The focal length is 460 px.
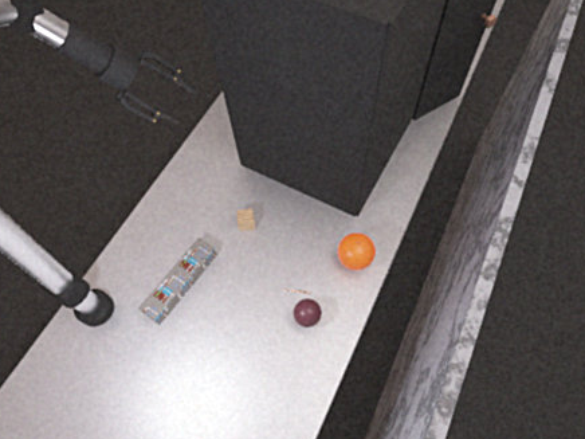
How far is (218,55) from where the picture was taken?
82.0 centimetres

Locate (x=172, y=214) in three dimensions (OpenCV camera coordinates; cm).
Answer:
(-27.4, -1.2, 106.5)

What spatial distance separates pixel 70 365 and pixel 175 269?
0.269m

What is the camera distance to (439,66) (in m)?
1.025

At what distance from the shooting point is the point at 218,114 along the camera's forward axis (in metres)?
1.200

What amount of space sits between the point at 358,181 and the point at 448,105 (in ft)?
1.438

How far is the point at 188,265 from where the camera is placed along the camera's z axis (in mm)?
962

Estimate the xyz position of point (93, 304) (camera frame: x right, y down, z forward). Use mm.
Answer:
(-385, 164, 902)

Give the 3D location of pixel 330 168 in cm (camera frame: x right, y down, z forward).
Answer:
(7.7, -10.2, 93.0)

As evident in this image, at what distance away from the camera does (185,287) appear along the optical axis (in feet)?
3.139

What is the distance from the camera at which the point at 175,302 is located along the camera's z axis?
0.949m

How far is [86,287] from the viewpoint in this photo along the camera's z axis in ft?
2.771

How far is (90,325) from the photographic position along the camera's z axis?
93.4 centimetres

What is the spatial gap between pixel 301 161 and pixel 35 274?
524mm

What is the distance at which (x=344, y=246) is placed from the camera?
0.939 meters
